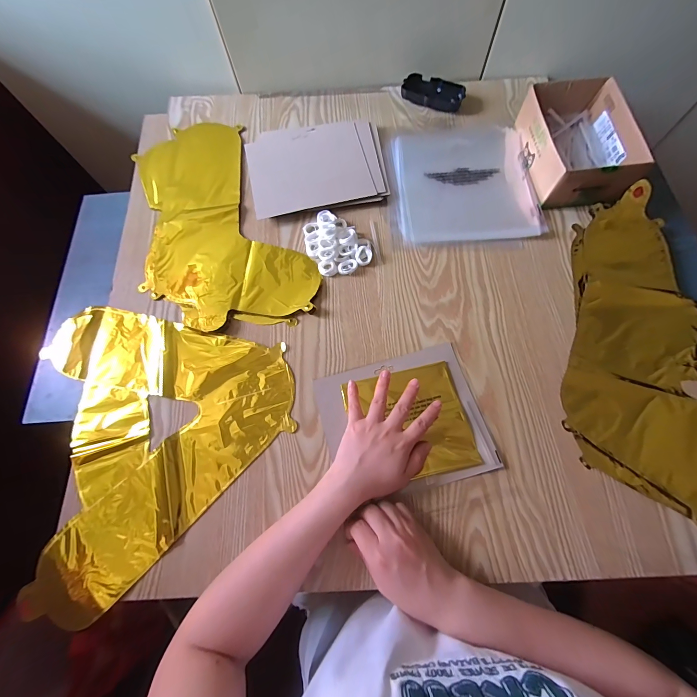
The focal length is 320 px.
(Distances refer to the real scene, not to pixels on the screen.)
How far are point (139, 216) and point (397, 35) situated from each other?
567mm

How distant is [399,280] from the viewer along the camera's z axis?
1.558 feet

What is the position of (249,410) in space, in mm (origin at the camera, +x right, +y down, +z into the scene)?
(-129, 80, 417)

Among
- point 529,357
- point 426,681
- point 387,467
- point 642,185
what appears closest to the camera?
point 426,681

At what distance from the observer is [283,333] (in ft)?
1.49

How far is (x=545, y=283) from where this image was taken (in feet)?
1.52

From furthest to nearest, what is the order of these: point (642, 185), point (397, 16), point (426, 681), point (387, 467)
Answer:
point (397, 16) → point (642, 185) → point (387, 467) → point (426, 681)

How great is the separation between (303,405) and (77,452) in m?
0.29

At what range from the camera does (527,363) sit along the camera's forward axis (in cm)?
42.5

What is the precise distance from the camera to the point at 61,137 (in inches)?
30.18

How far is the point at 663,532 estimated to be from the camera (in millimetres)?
355

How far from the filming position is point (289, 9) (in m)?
0.56

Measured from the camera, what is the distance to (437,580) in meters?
0.31

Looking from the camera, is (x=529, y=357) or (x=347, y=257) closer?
(x=529, y=357)

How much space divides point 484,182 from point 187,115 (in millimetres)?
561

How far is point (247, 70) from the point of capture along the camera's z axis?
0.59 metres

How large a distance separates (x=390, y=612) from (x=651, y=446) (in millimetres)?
360

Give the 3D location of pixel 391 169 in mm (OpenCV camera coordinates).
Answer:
(72, -299, 537)

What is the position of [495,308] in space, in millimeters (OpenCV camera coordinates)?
(208, -56, 453)

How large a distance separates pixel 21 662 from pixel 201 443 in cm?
85.4

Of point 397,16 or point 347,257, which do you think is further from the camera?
point 397,16

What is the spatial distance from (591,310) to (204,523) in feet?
1.88
